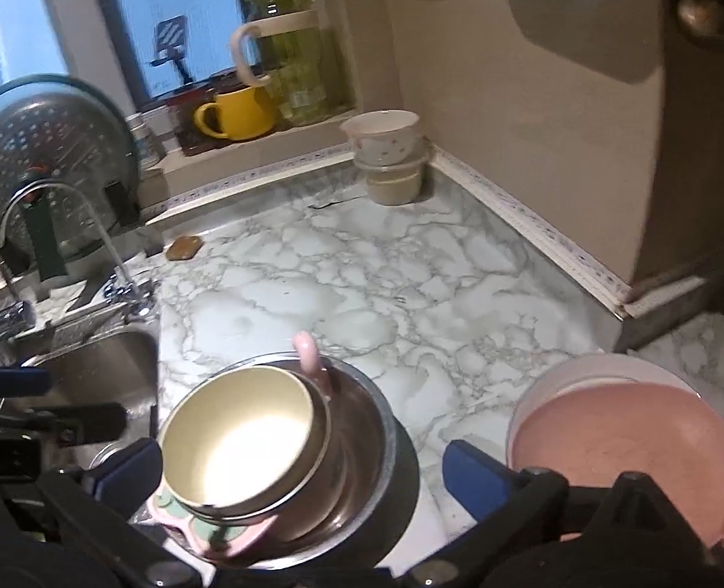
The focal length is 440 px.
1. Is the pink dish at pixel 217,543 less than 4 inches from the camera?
no
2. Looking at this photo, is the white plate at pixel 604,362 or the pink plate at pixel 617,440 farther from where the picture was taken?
The white plate is the more distant one.
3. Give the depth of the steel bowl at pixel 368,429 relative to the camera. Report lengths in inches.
I'd say 13.0 inches.
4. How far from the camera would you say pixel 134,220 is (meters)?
Roughly 0.629 meters from the viewpoint.
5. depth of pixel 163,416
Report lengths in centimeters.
About 42.1 centimeters from the camera.
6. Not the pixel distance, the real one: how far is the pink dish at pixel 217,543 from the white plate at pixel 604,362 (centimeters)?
~34.5 centimeters
